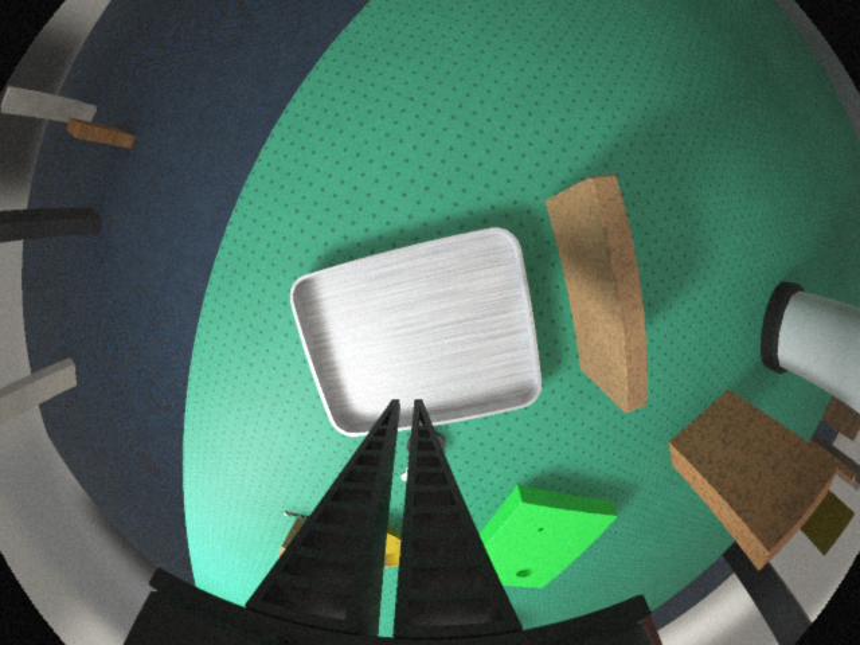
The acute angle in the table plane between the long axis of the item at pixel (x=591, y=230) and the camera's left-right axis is 73 degrees.
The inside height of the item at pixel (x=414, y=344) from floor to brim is 0.011m.
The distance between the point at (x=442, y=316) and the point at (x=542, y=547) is 0.211m.
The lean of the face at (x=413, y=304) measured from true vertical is 90 degrees.
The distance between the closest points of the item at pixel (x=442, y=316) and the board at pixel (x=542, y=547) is 0.075m.
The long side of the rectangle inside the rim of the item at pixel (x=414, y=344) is 0.129m.
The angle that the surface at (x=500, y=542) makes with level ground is 1 degree.
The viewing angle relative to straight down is 13 degrees.
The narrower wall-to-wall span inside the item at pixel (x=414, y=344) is 0.101m.
